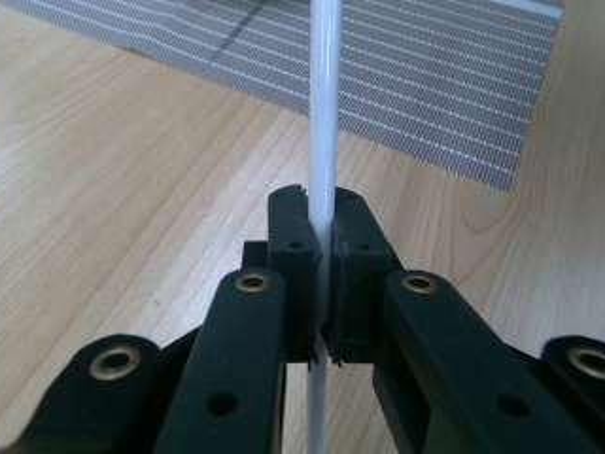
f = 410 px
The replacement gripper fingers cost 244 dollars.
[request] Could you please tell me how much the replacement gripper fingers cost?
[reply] The replacement gripper fingers cost 244 dollars.
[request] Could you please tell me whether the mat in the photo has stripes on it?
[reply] Yes, it does.
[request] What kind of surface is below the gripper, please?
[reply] A light wood-grain surface
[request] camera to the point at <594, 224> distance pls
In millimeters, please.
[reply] ~189 mm
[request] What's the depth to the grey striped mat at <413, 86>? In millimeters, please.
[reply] ~231 mm
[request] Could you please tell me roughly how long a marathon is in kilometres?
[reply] A marathon is about 42.2 kilometres long.
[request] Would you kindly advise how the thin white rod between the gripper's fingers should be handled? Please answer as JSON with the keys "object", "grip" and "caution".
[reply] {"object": "thin white rod", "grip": "hold gently but steadily between both fingers", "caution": "avoid squeezing too hard, as it may bend or be crushed"}
